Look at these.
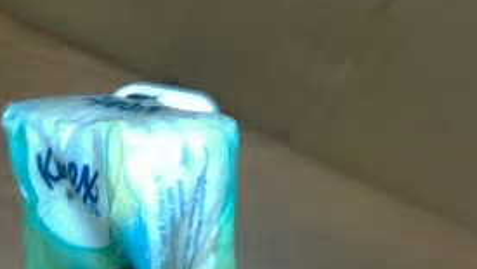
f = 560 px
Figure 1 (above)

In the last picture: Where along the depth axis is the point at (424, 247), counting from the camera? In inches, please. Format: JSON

{"result_in": 21.2}

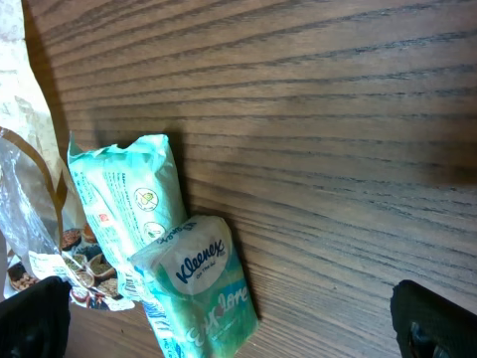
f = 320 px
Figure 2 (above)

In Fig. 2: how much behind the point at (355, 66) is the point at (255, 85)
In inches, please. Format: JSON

{"result_in": 0.9}

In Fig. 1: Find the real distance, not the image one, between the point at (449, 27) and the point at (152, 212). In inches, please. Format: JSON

{"result_in": 14.0}

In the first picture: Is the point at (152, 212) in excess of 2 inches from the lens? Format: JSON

{"result": true}

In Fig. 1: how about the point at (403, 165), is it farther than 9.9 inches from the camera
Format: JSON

{"result": true}

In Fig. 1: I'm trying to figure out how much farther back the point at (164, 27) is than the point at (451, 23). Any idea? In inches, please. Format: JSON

{"result_in": 3.6}

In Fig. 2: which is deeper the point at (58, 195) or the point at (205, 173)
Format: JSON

{"result": "point at (58, 195)"}

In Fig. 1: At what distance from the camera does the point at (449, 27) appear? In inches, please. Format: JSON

{"result_in": 15.8}

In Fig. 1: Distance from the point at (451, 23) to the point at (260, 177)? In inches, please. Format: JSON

{"result_in": 8.4}

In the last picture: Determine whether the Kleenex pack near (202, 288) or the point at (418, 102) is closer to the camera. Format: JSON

{"result": "point at (418, 102)"}

